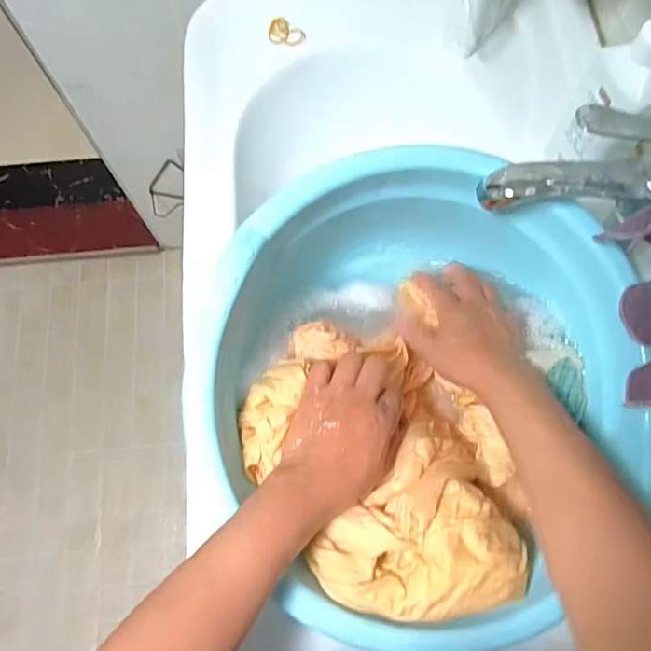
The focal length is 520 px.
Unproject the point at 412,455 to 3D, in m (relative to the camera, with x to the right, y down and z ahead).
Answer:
(0.072, 0.107, 0.427)

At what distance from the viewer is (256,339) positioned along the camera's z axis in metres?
0.476

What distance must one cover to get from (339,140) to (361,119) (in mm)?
37

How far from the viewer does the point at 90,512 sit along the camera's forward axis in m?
1.221

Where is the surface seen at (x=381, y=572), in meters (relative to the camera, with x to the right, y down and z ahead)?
(0.043, 0.188, 0.398)

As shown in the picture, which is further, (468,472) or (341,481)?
(468,472)

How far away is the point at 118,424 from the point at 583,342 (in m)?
1.106

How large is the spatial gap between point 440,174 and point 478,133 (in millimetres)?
222

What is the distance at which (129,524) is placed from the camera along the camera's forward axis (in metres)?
1.227

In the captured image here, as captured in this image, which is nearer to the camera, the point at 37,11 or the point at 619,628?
the point at 619,628

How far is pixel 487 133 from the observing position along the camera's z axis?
616 mm

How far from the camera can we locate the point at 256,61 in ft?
2.086

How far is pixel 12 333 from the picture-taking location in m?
1.320

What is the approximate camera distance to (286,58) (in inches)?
25.37

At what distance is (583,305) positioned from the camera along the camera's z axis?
476 millimetres

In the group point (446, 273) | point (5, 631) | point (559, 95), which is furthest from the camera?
point (5, 631)

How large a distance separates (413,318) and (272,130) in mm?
279

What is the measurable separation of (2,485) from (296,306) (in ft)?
3.527

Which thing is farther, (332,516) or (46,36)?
(46,36)

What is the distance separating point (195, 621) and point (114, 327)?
1.141 m

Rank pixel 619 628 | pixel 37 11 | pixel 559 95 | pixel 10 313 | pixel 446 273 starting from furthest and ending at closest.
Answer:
pixel 10 313 → pixel 37 11 → pixel 559 95 → pixel 446 273 → pixel 619 628

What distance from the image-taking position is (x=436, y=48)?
0.635 m

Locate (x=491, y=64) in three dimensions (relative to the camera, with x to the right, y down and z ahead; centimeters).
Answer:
(19.8, -30.9, 62.1)
